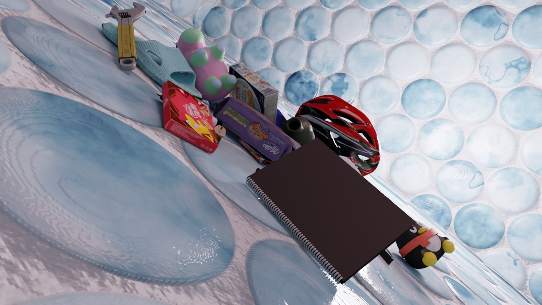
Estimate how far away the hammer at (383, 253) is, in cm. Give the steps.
Edges: (258, 168), (391, 262)
True size parallel to the image plane ≈ 30.9 cm
Apparent size = √((391 − 258)² + (262 − 168)²) = 163 px
Focal length ≈ 390 px
Distance from the camera = focal length × true size / apparent size = 390 × 30.9 / 163 = 73.9 cm
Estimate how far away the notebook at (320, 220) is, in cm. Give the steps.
Edges: (285, 155), (378, 255)
True size parallel to the image plane ≈ 20.1 cm
Apparent size = √((378 − 285)² + (255 − 155)²) = 137 px
Distance from the camera = focal length × true size / apparent size = 390 × 20.1 / 137 = 57.2 cm
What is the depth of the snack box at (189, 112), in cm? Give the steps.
Edges: (166, 81), (212, 153)
True size parallel to the image plane ≈ 13.9 cm
Apparent size = √((212 − 166)² + (153 − 81)²) = 85 px
Distance from the camera = focal length × true size / apparent size = 390 × 13.9 / 85 = 63.8 cm
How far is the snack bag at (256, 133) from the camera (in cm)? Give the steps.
Edges: (219, 100), (286, 154)
True size parallel to the image plane ≈ 17.6 cm
Apparent size = √((286 − 219)² + (154 − 100)²) = 86 px
Distance from the camera = focal length × true size / apparent size = 390 × 17.6 / 86 = 79.8 cm
